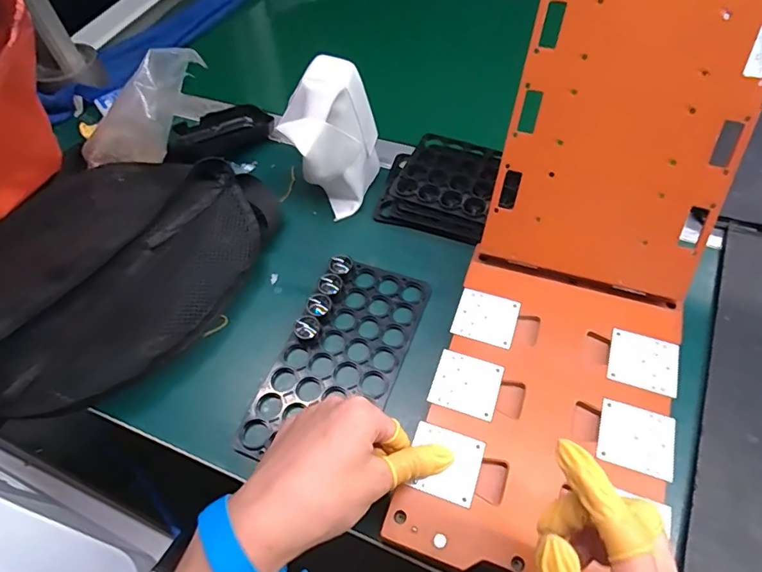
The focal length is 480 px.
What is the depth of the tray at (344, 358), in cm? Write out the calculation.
Edges: (361, 262), (256, 459)
Real span ≈ 19.1 cm
Apparent span = √((361 − 256)² + (459 − 262)²) = 223 px
Depth = focal length × real span / apparent span = 480 × 19.1 / 223 = 41.1 cm
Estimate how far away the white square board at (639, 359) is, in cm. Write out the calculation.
Edges: (609, 353), (678, 372)
Real span ≈ 5.4 cm
Apparent span = √((678 − 609)² + (372 − 353)²) = 72 px
Depth = focal length × real span / apparent span = 480 × 5.4 / 72 = 36.0 cm
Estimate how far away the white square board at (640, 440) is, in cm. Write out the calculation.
Edges: (598, 428), (674, 451)
Real span ≈ 5.4 cm
Apparent span = √((674 − 598)² + (451 − 428)²) = 79 px
Depth = focal length × real span / apparent span = 480 × 5.4 / 79 = 32.8 cm
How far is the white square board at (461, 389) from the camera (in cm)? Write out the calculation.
Edges: (434, 374), (498, 395)
Real span ≈ 4.9 cm
Apparent span = √((498 − 434)² + (395 − 374)²) = 67 px
Depth = focal length × real span / apparent span = 480 × 4.9 / 67 = 35.1 cm
